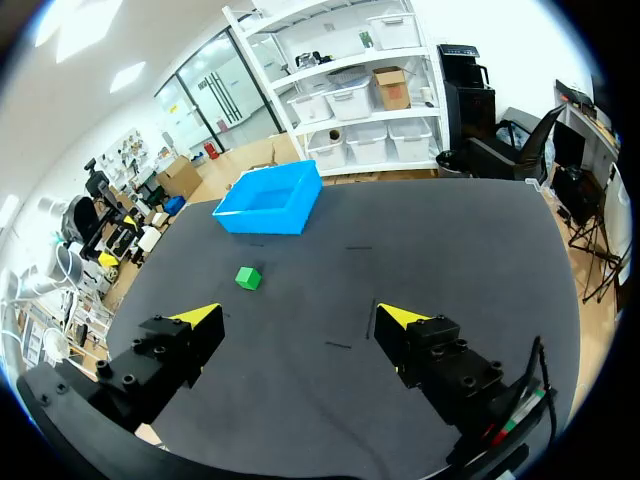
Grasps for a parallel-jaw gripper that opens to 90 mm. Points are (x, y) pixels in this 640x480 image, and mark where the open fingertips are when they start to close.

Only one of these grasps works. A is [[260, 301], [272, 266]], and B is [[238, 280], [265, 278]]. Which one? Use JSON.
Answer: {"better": "B", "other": "misses"}

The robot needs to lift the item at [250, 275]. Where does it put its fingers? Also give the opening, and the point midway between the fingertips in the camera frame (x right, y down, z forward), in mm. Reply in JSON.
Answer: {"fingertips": [[239, 287], [262, 272]], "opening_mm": 54, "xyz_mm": [-104, 86, 373]}

